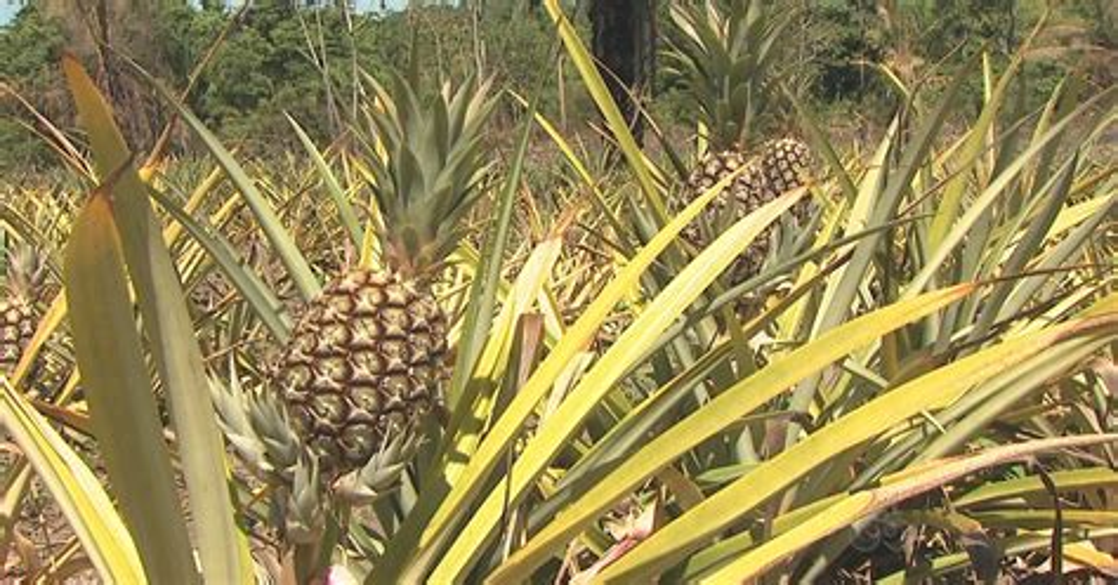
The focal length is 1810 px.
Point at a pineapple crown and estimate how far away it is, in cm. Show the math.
Pixel: (428, 168)
Edge pixels: (411, 274), (444, 86)
Size in pixels = sqrt((444 - 411)^2 + (274 - 86)^2) = 191 px
True size: about 16.4 cm
Distance = focal length * true size / size in pixels = 1810 * 16.4 / 191 = 155.4 cm
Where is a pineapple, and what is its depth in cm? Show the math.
Pixel: (392, 305)
Edge pixels: (331, 475), (449, 88)
Size in pixels = sqrt((449 - 331)^2 + (475 - 88)^2) = 405 px
True size: about 31.1 cm
Distance = focal length * true size / size in pixels = 1810 * 31.1 / 405 = 139.0 cm
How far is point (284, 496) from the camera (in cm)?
124.5
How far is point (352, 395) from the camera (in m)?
1.350
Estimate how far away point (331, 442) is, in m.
1.341
